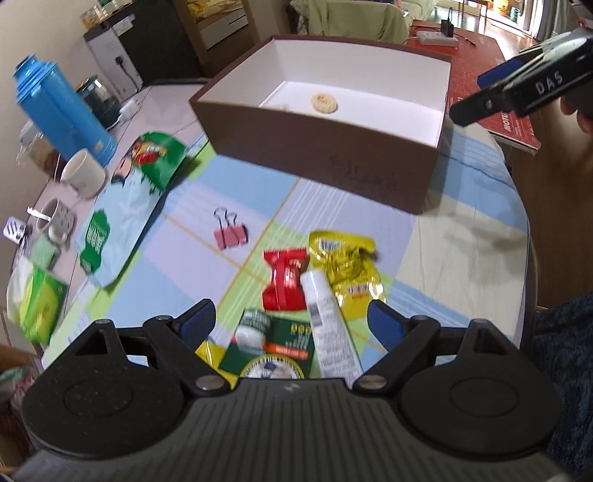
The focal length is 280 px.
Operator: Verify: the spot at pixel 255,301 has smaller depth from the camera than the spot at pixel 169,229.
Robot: yes
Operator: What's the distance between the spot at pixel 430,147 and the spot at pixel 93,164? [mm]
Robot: 607 millimetres
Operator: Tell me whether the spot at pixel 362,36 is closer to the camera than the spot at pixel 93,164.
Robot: no
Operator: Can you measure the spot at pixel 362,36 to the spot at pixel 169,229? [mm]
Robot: 1904 millimetres
